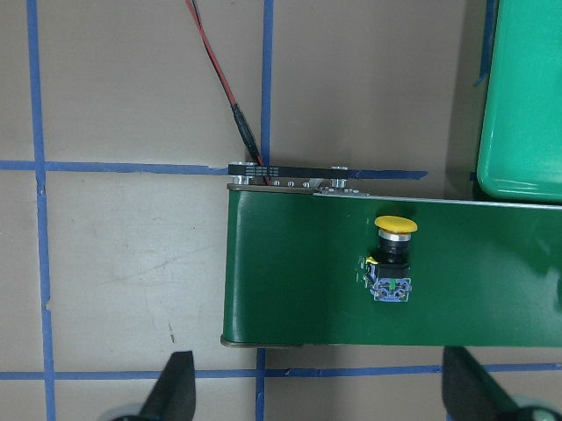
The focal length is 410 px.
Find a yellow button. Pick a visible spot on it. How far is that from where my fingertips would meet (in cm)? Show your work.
Where the fingertips would meet: at (314, 358), depth ~ 16.0 cm
Yellow button: at (392, 224), depth ~ 38.7 cm
Forward = object depth - fingertip depth = 38.7 - 16.0 = 22.7 cm
Right of the fingertips ~ 9.2 cm
Down from the fingertips ~ -4.6 cm
Total distance = sqrt(forward**2 + right**2 + down**2) = sqrt(22.7**2 + 9.2**2 + (-4.6)**2) = 24.9 cm
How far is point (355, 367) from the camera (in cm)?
49.1
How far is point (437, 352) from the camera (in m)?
0.50
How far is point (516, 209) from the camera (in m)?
0.41
